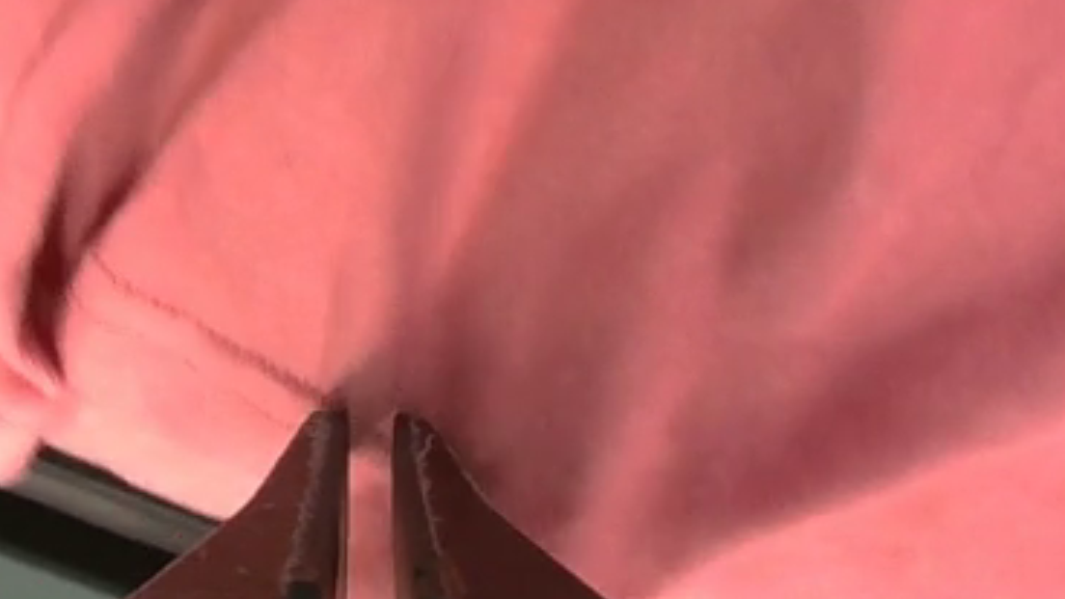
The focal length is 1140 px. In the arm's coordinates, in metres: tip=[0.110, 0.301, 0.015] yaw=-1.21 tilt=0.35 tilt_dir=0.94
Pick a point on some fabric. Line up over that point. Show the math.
Fabric: at (687, 44)
Spot straight below the gripper: (365, 443)
Error right in the picture ≈ 0.034 m
Error up in the picture ≈ 0.058 m
Picture right, in the arm's axes = (cos(yaw), sin(yaw)) = (cos(-1.21), sin(-1.21)) = (0.353, -0.936)
Picture up, in the arm's axes = (-sin(yaw), cos(yaw)) = (0.936, 0.353)
Move = error right · picture right + error up · picture up = 0.034 · (0.353, -0.936) + 0.058 · (0.936, 0.353) = (0.066, -0.011) m
New position = tip + move = (0.110, 0.301) + (0.066, -0.011) = (0.176, 0.290) m
Distance to move = √(0.066² + (-0.011)²) = 0.067 m
Lined up to begin with (within 0.02 m)? 0.067 ≥ 0.02, so no
